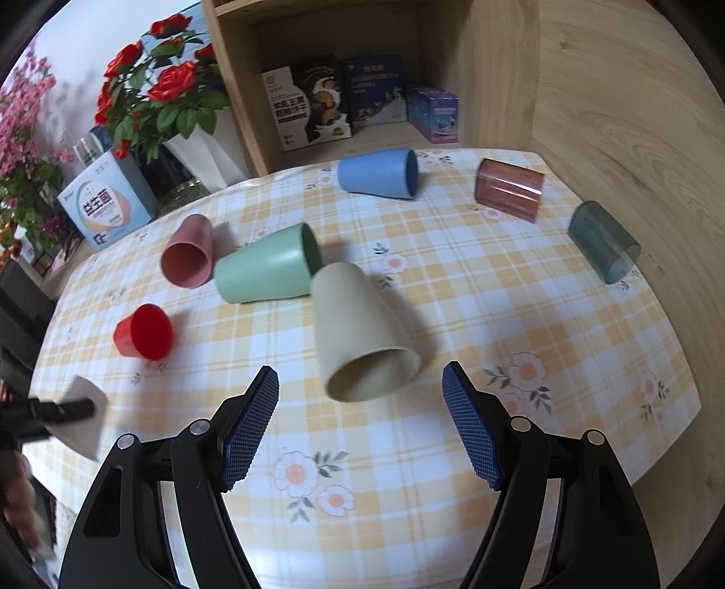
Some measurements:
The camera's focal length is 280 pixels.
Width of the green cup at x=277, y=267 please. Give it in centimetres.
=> 6.1 cm
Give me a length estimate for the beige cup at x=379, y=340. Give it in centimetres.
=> 11.9 cm
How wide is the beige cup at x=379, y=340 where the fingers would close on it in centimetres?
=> 6.0 cm
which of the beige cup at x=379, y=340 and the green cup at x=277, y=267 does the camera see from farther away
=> The green cup
